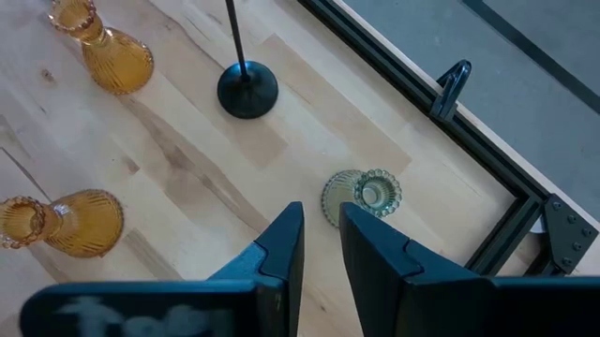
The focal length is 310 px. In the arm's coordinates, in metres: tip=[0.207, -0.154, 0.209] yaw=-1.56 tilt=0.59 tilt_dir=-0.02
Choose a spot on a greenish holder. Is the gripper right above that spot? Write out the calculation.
Greenish holder: at (362, 196)
Spot straight below the gripper: (305, 233)
Gap right in the picture ≈ 0.044 m
Gap up in the picture ≈ 0.029 m
Picture right, in the arm's axes = (cos(yaw), sin(yaw)) = (cos(-1.56), sin(-1.56)) = (0.011, -1.000)
Picture up, in the arm's axes = (-sin(yaw), cos(yaw)) = (1.000, 0.011)
Move = gap right × picture right + gap up × picture up = 0.044 × (0.011, -1.000) + 0.029 × (1.000, 0.011) = (0.029, -0.044) m
Goal = tip + move = (0.207, -0.154) + (0.029, -0.044) = (0.236, -0.198) m
Distance to move = √(0.029² + (-0.044)²) = 0.053 m
Lined up (within 0.02 m)? 0.053 ≥ 0.02, so no
